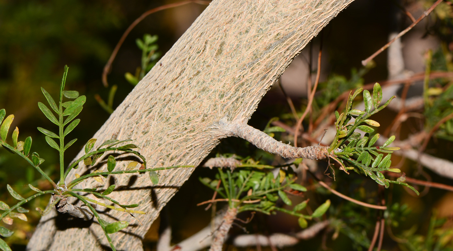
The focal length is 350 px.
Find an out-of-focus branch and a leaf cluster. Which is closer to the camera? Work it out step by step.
Out-of-focus branch: at (279, 237), depth: about 23.0 cm
Leaf cluster: at (262, 192), depth: about 17.7 cm
Compare the depths: 17.7 < 23.0
Closer: leaf cluster
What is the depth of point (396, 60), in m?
0.282
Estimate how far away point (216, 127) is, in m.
0.149
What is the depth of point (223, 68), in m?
0.145
